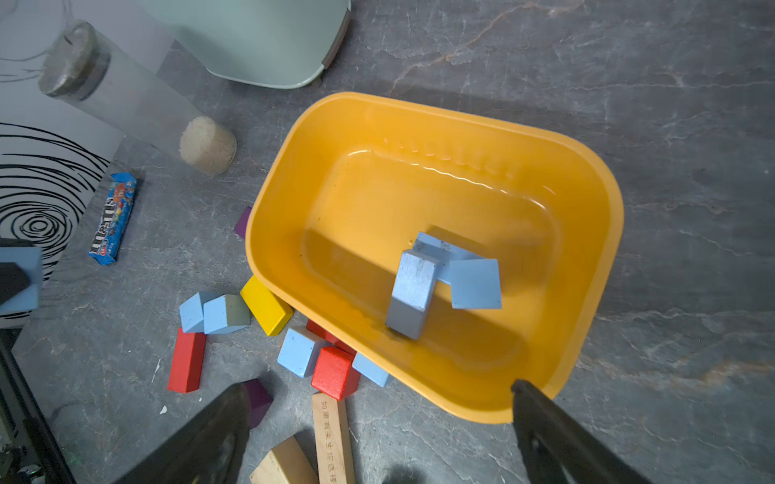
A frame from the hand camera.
[request] Should the gripper head left in the camera's view if it wants to get sideways closer to the blue building block seen at <302, 345>?
[reply] yes
[request] If someone wants to set a spoon beside the pale blue block seen at <192, 311> on the same side as the gripper, which side, right or left, in the camera's view should they use?
[reply] right
